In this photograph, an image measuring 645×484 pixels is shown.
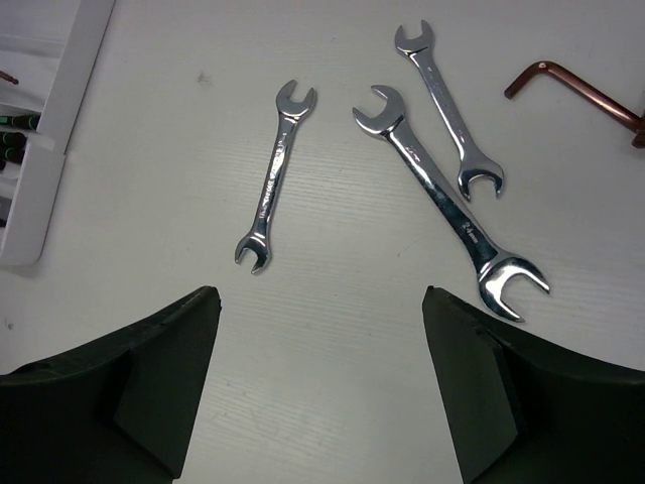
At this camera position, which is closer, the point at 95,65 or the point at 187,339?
the point at 187,339

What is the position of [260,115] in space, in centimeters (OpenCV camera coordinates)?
(-5.6, -12.0, 38.1)

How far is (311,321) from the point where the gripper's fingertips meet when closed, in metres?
0.196

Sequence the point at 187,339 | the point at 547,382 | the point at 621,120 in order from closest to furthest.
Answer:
the point at 547,382 < the point at 187,339 < the point at 621,120

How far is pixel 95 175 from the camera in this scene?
0.435 m

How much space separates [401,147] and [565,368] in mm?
281

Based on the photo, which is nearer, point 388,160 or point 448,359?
point 448,359

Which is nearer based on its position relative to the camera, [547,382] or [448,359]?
[547,382]

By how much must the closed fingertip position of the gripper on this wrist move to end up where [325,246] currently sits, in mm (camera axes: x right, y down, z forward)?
(5, -15, 195)

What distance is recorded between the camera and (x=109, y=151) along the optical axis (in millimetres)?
433

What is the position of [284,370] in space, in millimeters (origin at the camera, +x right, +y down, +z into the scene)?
(-29, 112, 341)

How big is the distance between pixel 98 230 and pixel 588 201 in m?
0.455

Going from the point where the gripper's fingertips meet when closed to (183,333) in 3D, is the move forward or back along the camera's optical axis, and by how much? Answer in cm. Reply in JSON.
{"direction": "back", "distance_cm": 3.6}

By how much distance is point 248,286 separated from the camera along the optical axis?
361 millimetres

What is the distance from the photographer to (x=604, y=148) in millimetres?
288

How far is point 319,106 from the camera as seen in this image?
363 mm

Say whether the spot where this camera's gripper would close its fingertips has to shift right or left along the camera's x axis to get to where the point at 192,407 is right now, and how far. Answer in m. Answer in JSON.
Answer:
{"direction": "left", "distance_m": 0.039}

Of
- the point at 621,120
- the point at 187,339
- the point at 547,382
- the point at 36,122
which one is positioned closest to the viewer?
the point at 547,382

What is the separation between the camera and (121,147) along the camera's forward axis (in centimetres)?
42.9

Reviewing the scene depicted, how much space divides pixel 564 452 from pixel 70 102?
530mm

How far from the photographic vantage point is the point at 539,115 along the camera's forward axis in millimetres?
305

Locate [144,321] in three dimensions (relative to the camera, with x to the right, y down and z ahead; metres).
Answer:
(-0.047, 0.022, 0.107)

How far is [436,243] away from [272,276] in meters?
0.144

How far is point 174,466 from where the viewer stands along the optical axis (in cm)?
10.8

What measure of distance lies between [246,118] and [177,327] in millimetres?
312

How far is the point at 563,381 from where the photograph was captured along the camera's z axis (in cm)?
6.1

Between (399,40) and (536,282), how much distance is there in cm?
23.1
